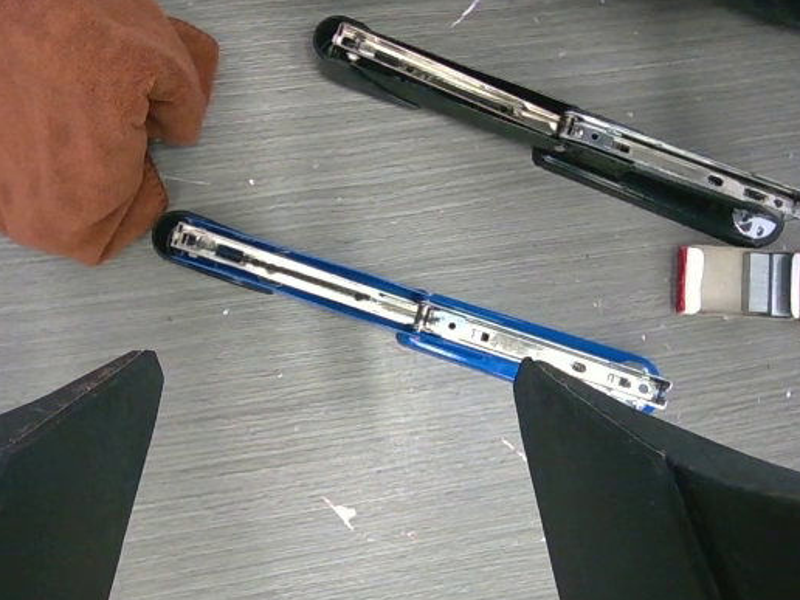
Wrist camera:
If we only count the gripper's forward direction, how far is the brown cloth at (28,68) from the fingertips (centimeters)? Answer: 15.1 cm in the pointing direction.
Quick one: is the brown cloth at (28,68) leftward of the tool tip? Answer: yes
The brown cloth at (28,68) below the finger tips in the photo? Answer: No.
